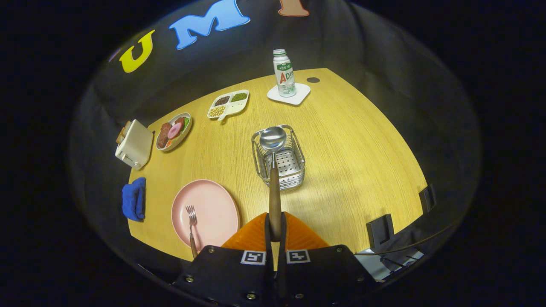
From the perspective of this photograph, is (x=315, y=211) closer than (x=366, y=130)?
Yes

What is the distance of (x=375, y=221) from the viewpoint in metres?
0.176

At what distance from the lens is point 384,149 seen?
27.6 centimetres

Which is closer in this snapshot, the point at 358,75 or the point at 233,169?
the point at 233,169

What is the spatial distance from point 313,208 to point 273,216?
0.142 metres

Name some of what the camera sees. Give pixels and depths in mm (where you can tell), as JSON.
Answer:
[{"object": "white toaster", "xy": [134, 144]}, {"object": "blue cloth", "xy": [134, 199]}, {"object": "bottle", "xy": [284, 73], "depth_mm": 342}, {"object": "wire cutlery holder", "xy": [298, 160]}, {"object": "fork", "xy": [191, 224], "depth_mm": 239}, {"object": "spoon", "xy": [273, 170]}]

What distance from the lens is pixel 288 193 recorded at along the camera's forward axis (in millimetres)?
263

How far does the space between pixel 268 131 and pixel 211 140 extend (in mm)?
256

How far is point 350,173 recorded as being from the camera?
261 millimetres

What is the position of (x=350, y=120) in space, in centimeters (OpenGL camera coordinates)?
(21.4, 12.0, -34.8)

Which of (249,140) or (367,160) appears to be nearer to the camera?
(367,160)

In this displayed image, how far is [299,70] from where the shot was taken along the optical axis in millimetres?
554

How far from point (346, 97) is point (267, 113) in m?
0.296

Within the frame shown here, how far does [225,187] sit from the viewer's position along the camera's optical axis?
29.3 cm

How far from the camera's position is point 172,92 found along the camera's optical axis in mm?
473

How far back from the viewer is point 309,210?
0.775 feet

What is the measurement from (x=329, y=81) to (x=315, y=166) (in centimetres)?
45.9

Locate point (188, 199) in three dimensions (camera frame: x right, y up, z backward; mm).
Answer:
(-223, -126, -277)
